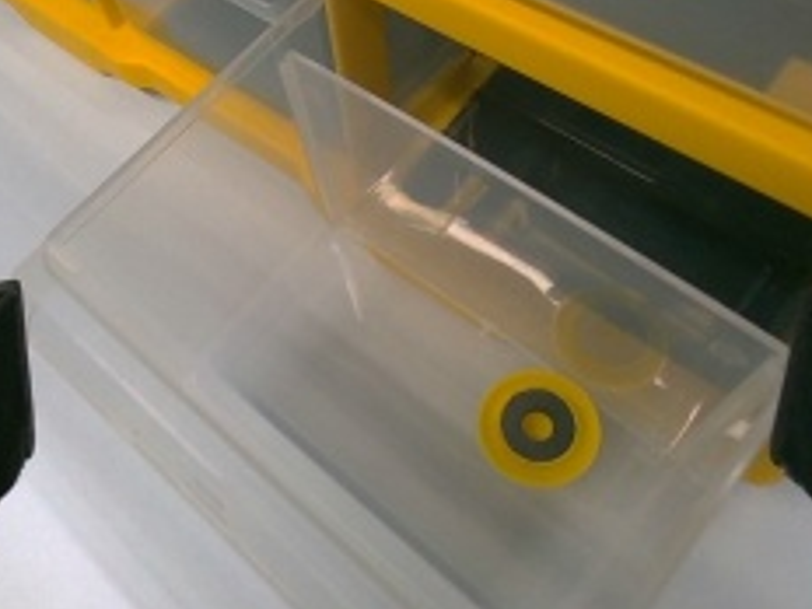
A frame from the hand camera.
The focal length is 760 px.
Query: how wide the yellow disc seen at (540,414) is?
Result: Around 1.1 inches, I'd say.
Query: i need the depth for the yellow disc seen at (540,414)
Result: Around 7.4 inches.
